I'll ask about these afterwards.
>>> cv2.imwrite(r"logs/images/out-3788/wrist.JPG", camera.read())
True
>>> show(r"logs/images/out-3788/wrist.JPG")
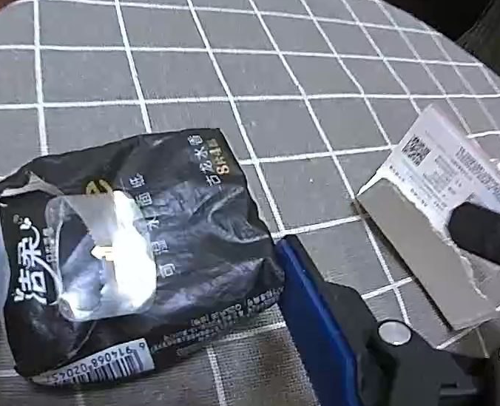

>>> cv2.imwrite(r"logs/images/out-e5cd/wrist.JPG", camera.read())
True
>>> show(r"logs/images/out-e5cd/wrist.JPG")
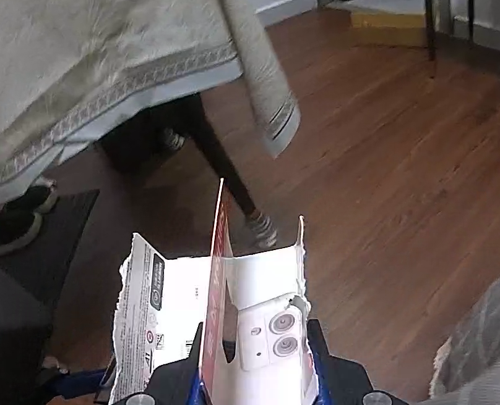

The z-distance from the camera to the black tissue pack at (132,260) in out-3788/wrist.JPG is 10.4 centimetres.
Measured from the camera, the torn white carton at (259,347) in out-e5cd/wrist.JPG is 12.7 centimetres away.
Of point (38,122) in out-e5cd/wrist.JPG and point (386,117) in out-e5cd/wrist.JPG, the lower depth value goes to point (38,122) in out-e5cd/wrist.JPG.
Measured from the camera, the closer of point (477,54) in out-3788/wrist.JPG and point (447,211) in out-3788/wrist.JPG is point (447,211) in out-3788/wrist.JPG.
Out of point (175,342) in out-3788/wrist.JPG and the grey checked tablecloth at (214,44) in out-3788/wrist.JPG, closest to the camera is point (175,342) in out-3788/wrist.JPG.
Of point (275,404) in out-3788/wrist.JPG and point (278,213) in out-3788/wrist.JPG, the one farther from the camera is point (278,213) in out-3788/wrist.JPG.
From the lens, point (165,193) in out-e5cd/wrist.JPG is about 106.6 centimetres away.
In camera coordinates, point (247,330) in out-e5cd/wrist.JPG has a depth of 13.2 centimetres.
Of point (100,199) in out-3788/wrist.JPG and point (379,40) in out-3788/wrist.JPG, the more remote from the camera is point (379,40) in out-3788/wrist.JPG.
